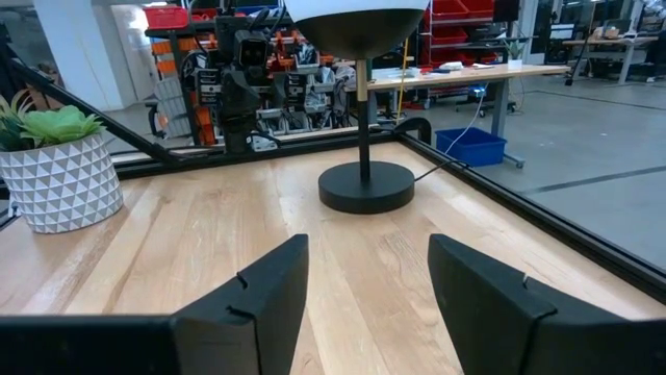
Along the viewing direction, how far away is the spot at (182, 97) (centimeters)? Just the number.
249
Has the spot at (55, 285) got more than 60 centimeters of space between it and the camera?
no
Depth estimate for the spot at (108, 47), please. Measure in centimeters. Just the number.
491
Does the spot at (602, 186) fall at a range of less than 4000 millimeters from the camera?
yes
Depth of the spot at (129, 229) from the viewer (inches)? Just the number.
19
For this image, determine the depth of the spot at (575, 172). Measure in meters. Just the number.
2.61
